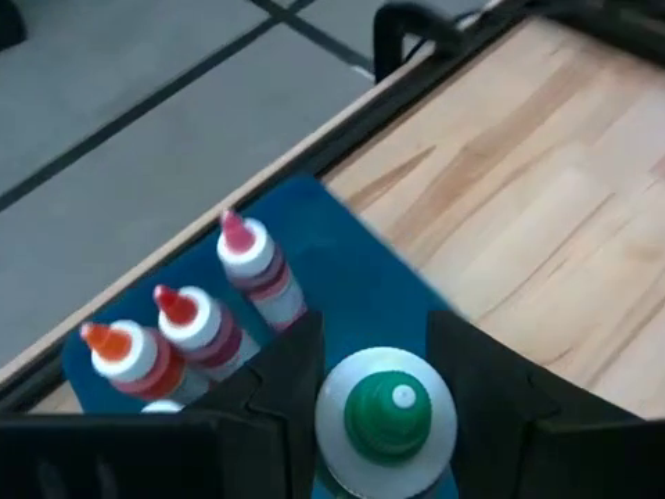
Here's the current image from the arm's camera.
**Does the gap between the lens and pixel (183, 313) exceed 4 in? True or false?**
True

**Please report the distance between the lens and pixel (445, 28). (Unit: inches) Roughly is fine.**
16 in from the camera.

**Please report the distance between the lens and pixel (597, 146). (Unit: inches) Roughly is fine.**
Looks like 14 in.

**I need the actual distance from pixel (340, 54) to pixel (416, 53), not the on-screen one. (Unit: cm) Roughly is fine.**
About 145 cm.

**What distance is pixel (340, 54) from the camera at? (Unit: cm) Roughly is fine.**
Looks like 175 cm.

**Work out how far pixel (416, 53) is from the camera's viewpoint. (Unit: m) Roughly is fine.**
About 0.42 m.

